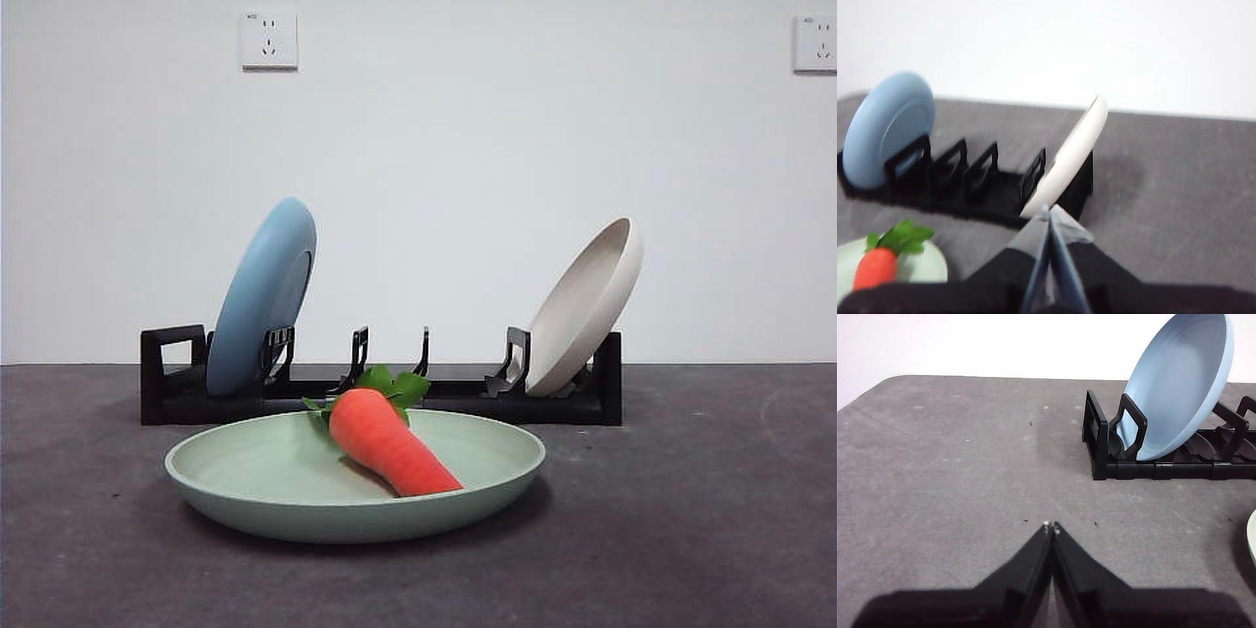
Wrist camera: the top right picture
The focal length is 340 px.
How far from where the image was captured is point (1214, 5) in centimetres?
66.1

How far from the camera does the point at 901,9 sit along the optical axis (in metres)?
0.88

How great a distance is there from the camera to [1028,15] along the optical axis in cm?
78.8

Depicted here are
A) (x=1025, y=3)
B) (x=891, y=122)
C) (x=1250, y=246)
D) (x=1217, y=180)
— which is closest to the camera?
(x=1250, y=246)

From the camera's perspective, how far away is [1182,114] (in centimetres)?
78.3

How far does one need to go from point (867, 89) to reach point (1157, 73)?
839 millimetres

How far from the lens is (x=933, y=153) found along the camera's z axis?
2.303 feet

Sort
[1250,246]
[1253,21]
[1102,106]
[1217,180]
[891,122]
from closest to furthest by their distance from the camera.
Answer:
[1102,106] → [1250,246] → [891,122] → [1217,180] → [1253,21]

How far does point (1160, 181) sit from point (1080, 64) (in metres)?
0.37

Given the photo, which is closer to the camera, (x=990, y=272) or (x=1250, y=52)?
(x=990, y=272)

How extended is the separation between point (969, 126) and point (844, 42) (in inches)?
19.86

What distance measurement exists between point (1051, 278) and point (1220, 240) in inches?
15.62

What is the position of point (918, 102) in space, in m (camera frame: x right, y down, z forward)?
(-0.200, -0.086, 0.539)

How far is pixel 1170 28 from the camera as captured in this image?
0.71 metres

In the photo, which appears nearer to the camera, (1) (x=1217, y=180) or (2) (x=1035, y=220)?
(2) (x=1035, y=220)

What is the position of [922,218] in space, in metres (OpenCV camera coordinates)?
(-0.187, 0.093, 0.523)

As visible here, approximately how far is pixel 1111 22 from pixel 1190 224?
0.47 metres

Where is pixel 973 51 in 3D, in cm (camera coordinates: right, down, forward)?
(-18.7, -27.1, 87.6)

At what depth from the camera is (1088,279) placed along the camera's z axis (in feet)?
0.27

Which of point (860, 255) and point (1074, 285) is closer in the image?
point (1074, 285)

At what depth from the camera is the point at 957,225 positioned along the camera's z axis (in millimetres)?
505

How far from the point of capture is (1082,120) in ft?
1.30

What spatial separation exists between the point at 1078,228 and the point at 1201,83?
729 mm
